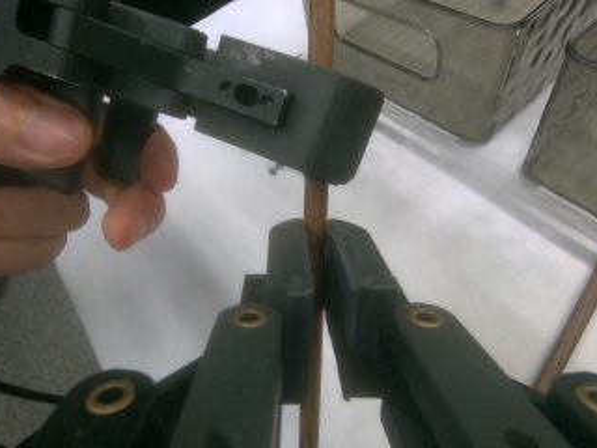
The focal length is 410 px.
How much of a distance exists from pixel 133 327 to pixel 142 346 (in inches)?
0.52

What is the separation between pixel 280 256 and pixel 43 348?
1137mm

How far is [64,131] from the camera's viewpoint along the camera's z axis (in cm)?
10.7

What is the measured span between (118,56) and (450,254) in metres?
0.18

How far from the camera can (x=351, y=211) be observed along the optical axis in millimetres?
234

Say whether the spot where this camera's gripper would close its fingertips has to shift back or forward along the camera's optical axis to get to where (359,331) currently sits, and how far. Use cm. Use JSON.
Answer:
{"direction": "back", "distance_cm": 3.7}

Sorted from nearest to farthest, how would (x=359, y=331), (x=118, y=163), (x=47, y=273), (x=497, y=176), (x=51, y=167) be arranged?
1. (x=359, y=331)
2. (x=51, y=167)
3. (x=118, y=163)
4. (x=497, y=176)
5. (x=47, y=273)

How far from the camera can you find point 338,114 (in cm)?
9.2

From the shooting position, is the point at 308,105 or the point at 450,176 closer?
the point at 308,105

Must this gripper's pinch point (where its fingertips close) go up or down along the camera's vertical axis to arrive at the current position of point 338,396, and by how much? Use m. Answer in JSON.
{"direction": "down", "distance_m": 0.069}

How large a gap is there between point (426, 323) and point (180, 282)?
0.599 ft

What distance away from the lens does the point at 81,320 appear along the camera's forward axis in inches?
8.91

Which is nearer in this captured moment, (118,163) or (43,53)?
(43,53)

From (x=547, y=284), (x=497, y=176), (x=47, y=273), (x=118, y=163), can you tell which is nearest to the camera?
(x=118, y=163)

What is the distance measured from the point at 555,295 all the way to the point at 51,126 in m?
0.21

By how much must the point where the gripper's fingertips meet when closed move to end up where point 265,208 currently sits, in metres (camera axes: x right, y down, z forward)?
(-0.023, -0.018, 0.133)

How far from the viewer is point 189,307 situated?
0.22 metres

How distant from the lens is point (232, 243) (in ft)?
0.77

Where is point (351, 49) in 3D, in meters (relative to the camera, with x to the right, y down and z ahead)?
(0.035, -0.115, 0.268)

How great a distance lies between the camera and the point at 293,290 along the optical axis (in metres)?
0.07

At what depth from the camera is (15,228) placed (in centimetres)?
13.8

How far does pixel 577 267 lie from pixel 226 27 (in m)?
0.32

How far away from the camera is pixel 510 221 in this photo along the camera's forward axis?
0.21 metres

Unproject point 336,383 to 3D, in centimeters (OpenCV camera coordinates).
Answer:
(1.7, 7.3, 18.5)

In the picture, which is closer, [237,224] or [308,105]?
[308,105]

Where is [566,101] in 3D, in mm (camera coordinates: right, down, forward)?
(115, -53, 180)

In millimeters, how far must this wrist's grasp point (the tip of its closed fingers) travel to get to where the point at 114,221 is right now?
75
